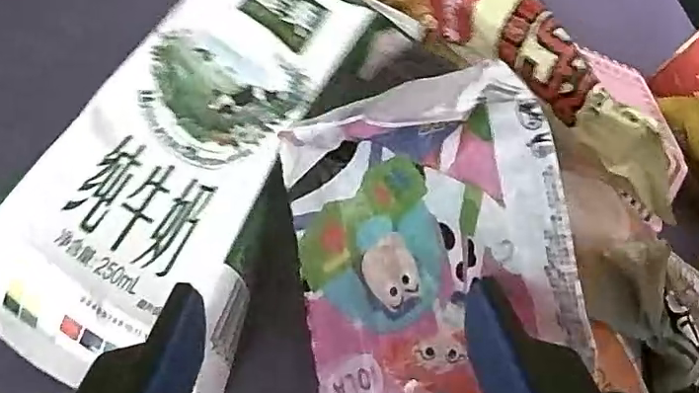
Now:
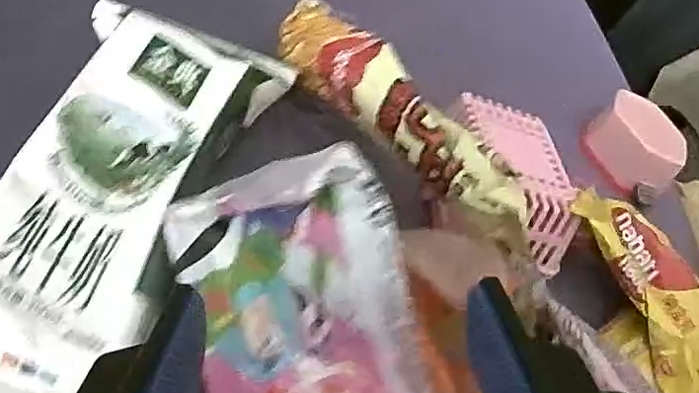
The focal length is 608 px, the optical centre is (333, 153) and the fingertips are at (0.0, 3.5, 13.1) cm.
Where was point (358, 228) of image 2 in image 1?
[518, 156]
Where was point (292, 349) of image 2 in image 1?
[432, 294]
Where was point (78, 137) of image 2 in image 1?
[174, 75]
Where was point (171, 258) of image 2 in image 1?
[285, 185]
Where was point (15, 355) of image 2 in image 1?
[76, 322]
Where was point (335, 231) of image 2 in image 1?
[489, 159]
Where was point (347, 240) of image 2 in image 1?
[504, 169]
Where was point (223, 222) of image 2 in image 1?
[349, 147]
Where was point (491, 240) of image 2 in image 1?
[608, 178]
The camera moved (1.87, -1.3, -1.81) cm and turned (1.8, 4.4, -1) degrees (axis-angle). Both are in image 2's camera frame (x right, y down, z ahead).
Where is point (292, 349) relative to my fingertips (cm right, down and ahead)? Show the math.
In image 1: (432, 294)
Lens distortion: small
With the camera's turn undone = (432, 294) rotated by (-1.8, -4.4, 1) degrees = (383, 314)
Parallax in x = 383 - 292 = 91 px
Pixels from centre = 383 - 333 = 50 px
Depth = (focal length * move right - pixels from centre * move ahead) / parallax = (608 * 1.87 - 50 * (-1.81)) / 91 = (1136.96 - (-90.5)) / 91 = 1227.46 / 91 = 13.5 cm
Right of the camera = (x - centre x) * depth / focal length = (292 - 333) * 13.5 / 608 = -0.9 cm
Down from the camera = (y - centre y) * depth / focal length = (349 - 153) * 13.5 / 608 = 4.4 cm
Offset = (right, down, depth) - fingertips = (-0.9, 4.4, 13.5) - (0.0, 3.5, 13.1) = (-0.9, 0.9, 0.4) cm
Between the fingers? maybe
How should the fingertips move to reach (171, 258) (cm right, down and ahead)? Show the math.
In image 1: (285, 185)
Lens distortion: too large to triangulate
Estimated depth ≈ 16.5 cm
Right of the camera ≈ -4.6 cm
Down from the camera ≈ 2.9 cm
Offset = (right, down, depth) - fingertips = (-4.6, 2.9, 16.5) - (0.0, 3.5, 13.1) = (-4.6, -0.6, 3.4) cm
Between the fingers? no
